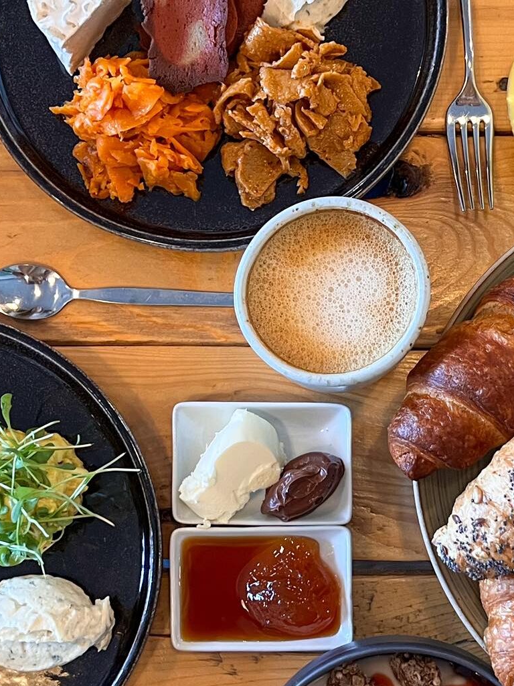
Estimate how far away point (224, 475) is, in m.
0.482
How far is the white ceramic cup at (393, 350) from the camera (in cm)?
46.7
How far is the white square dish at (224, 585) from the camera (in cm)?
49.2
